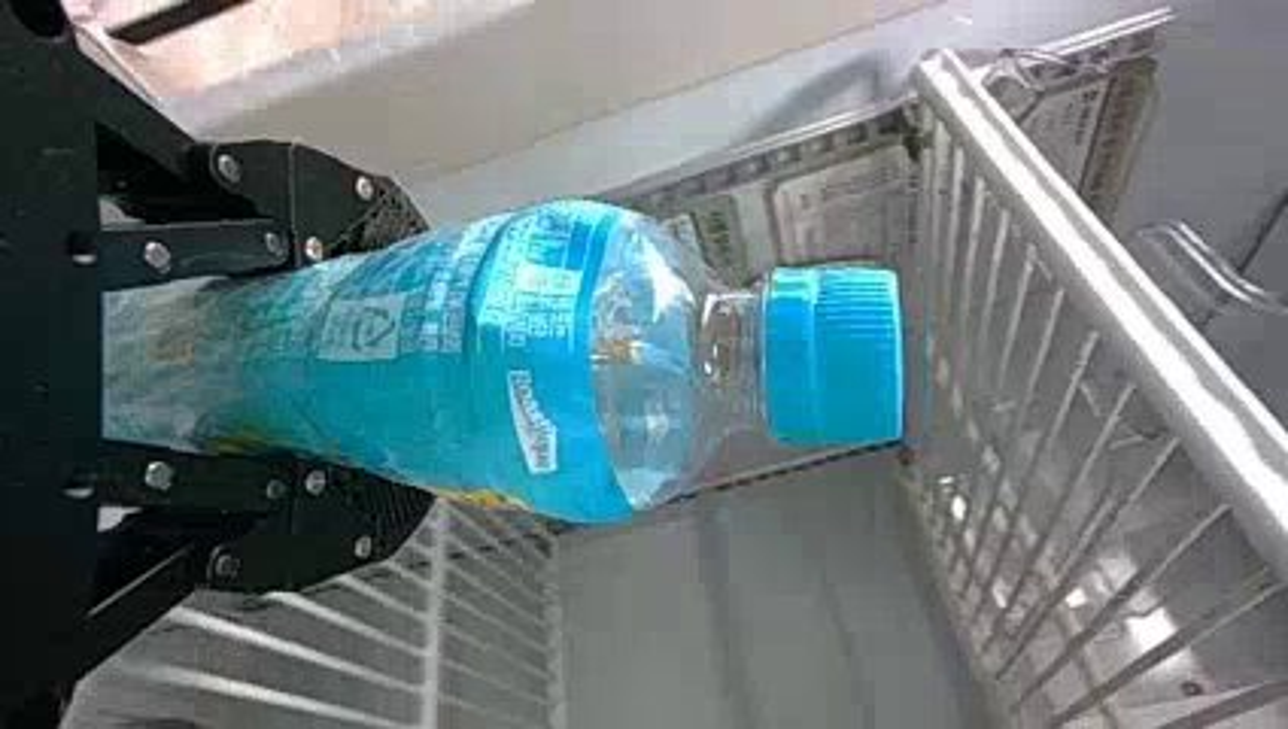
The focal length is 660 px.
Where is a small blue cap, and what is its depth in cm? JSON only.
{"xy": [833, 335], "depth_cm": 11.2}
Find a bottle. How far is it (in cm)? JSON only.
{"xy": [524, 359], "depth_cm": 10.8}
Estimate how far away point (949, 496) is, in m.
0.39
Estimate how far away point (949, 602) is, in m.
0.44
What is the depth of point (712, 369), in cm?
11.9
